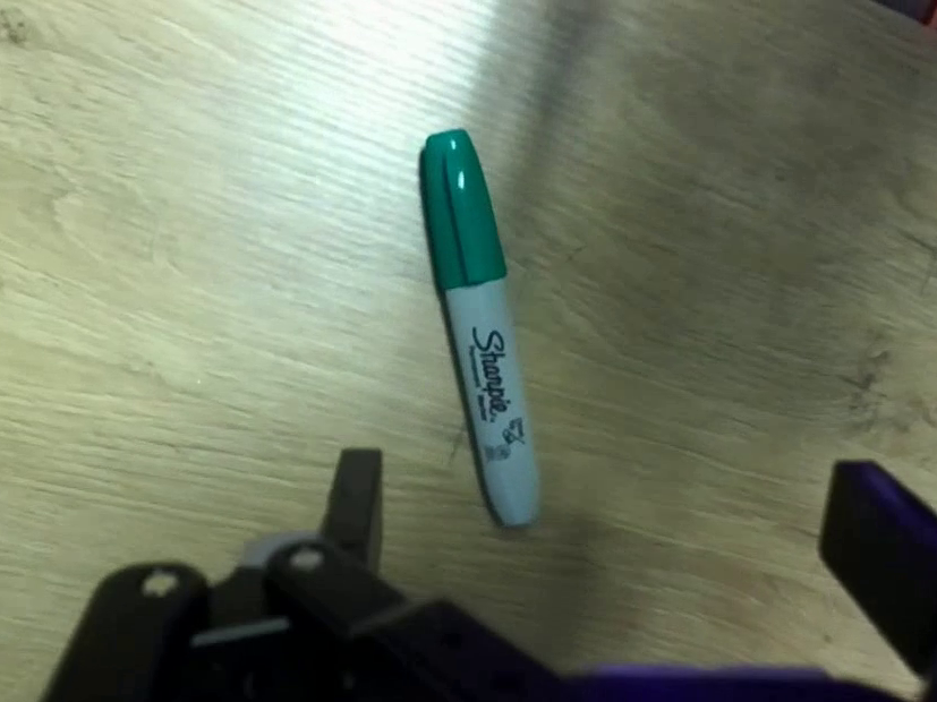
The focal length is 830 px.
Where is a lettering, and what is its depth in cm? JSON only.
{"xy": [491, 374], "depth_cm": 29.2}
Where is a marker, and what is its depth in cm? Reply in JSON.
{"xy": [482, 327], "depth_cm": 29.0}
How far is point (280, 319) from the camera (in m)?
0.294
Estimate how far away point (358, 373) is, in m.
0.301
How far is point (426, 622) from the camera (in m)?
0.098
